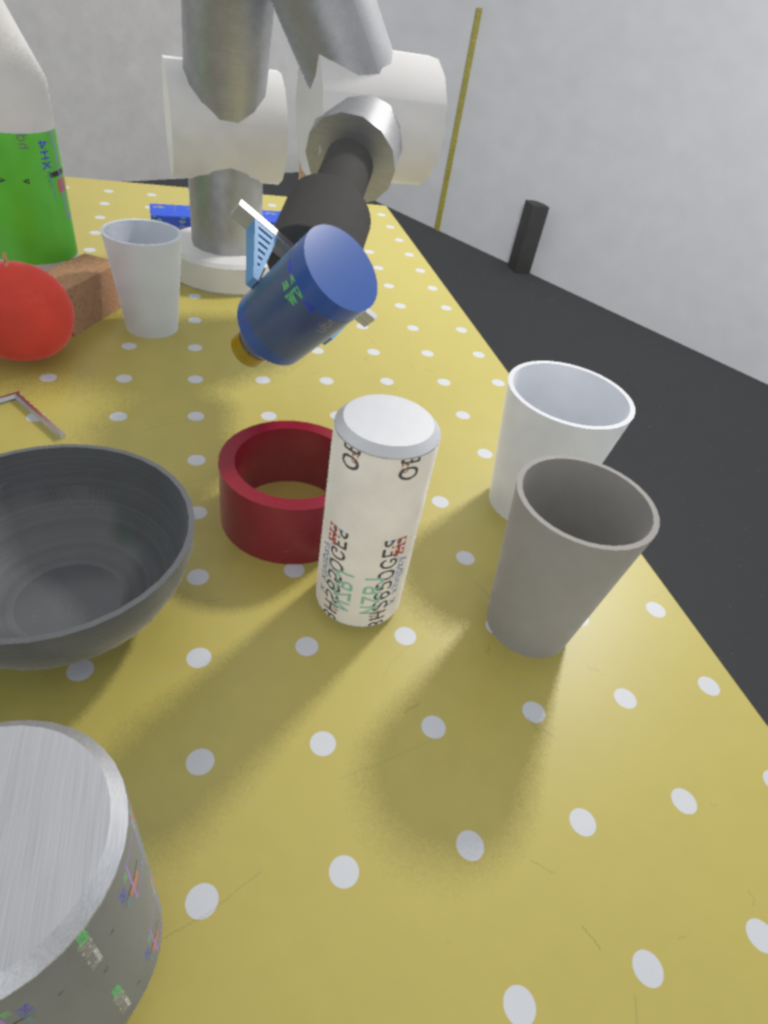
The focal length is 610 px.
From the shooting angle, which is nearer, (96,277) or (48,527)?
(48,527)

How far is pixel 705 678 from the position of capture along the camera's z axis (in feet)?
1.23

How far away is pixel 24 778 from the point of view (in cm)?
17.2

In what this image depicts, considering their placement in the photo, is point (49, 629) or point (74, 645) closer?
point (74, 645)

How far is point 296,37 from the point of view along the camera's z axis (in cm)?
49.1

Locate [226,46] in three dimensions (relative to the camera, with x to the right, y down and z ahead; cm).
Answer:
(-13.7, -40.5, 52.6)

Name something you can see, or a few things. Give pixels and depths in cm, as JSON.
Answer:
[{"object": "cup", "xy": [145, 273], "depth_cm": 54.1}]

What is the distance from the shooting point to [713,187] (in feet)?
8.11

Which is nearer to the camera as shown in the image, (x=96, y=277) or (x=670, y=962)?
(x=670, y=962)

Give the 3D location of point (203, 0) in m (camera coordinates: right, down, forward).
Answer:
(-0.148, -0.421, 0.498)

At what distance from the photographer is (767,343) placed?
2.54m

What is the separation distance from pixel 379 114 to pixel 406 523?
38.6 centimetres

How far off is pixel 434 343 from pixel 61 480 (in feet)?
1.41

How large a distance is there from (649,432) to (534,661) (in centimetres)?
199.8

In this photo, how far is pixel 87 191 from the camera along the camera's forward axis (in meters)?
0.88

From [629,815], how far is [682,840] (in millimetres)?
26

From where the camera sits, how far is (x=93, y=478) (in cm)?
36.9

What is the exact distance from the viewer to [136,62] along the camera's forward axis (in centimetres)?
310.1
